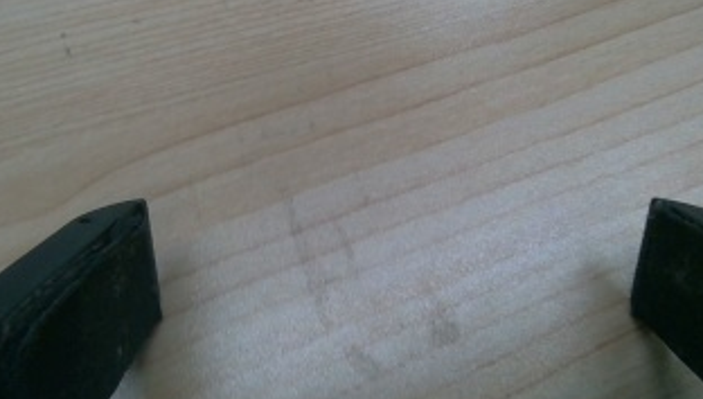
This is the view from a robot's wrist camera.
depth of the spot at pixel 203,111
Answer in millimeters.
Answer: 116 millimeters
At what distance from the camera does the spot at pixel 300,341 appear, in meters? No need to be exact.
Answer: 0.09 meters
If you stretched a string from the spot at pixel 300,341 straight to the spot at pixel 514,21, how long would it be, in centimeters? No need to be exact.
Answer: 10 centimeters
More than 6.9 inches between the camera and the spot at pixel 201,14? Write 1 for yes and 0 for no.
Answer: 0
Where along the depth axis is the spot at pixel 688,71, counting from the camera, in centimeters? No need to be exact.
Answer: 12 centimeters
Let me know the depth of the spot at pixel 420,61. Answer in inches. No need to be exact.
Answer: 5 inches
